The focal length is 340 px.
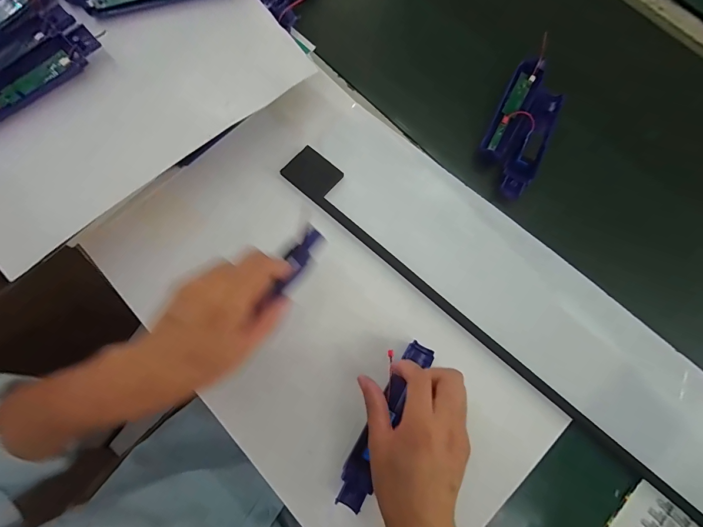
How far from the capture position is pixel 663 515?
34.7cm

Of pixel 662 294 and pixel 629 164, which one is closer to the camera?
pixel 662 294

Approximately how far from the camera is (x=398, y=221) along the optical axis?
0.443 meters

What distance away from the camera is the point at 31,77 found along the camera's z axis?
0.329 meters

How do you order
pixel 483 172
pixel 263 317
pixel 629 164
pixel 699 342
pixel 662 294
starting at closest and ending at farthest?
pixel 263 317
pixel 483 172
pixel 699 342
pixel 662 294
pixel 629 164

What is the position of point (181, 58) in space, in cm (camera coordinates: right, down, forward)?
(-18.7, -22.5, 37.8)

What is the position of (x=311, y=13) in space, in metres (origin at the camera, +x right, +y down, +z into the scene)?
(-0.065, -0.408, 0.562)

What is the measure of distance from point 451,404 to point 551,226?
2.360 ft

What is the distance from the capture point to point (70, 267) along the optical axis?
0.704m

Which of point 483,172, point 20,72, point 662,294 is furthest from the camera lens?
point 662,294

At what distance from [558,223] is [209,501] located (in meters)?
0.878

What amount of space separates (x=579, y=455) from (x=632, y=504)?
0.072 meters

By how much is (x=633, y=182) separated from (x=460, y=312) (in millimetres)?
582

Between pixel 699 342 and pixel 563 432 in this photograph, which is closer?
pixel 563 432

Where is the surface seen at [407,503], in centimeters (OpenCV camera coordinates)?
(4.2, 18.0, 25.7)

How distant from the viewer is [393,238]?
0.442m

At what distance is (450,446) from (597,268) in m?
0.671

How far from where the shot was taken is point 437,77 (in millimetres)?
683

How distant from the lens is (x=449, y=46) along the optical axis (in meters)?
0.659

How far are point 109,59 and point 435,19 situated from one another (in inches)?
21.82

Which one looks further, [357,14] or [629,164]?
[629,164]

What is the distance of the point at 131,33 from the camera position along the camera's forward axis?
14.32 inches

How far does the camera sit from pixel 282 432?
1.325 feet
